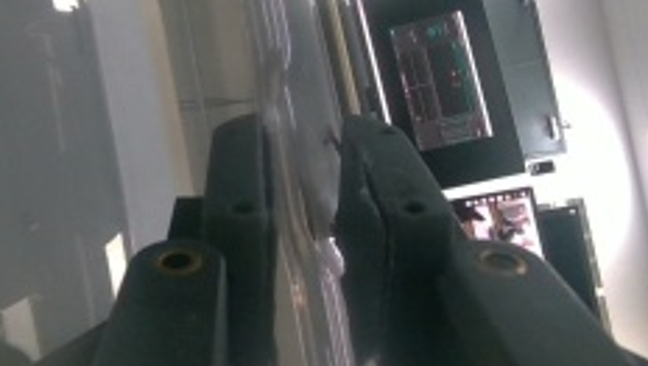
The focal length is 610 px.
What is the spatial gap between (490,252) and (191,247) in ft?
0.12

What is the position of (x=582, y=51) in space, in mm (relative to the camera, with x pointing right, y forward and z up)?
(1637, 4040, 849)

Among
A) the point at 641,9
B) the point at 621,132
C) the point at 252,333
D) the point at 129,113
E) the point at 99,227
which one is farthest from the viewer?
the point at 621,132

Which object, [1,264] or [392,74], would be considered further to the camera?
[392,74]

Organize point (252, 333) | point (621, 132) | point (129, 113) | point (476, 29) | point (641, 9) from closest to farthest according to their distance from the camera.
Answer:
point (252, 333)
point (129, 113)
point (476, 29)
point (641, 9)
point (621, 132)

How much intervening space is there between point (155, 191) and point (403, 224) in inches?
10.66

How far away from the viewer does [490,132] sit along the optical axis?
173.7 centimetres

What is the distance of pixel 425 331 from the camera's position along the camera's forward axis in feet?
0.26

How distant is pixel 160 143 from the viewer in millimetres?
344

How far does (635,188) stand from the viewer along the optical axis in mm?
4178

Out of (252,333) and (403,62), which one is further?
(403,62)

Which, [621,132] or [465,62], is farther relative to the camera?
[621,132]

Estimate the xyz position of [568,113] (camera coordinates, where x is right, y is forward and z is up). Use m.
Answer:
(1.559, 4.103, 0.461)

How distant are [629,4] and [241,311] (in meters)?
4.24

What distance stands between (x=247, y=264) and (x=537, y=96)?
4280 millimetres

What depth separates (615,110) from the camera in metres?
4.10

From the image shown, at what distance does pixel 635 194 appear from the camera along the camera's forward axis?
4.18 meters

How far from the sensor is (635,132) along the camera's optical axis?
4.07 meters

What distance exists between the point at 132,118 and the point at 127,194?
4.5cm

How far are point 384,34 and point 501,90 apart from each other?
1.176 ft

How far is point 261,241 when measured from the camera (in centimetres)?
7.4

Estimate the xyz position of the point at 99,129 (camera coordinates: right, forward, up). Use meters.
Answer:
(-0.105, 0.273, 0.024)

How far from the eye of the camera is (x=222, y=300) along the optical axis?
64mm
